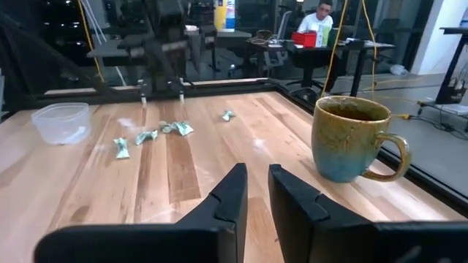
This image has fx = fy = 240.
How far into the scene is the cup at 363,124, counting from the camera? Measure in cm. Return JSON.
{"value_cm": 29.4}

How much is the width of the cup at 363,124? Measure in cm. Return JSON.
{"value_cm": 11.6}

